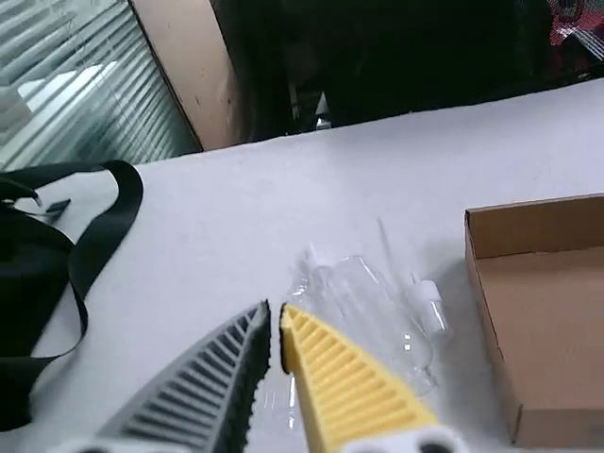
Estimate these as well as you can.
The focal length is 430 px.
Is the point at (222, 108) nearer to the camera than the point at (182, 85), or the other way round?
The point at (182, 85).
Which is nearer in depth, the point at (490, 385) or the point at (356, 103)?
The closer one is the point at (490, 385).
how much deeper in the frame is the point at (302, 198) than the point at (115, 348)
Close to 9.0cm.
Give the depth of the point at (469, 160) relative to the camera.
Close to 44.5cm.
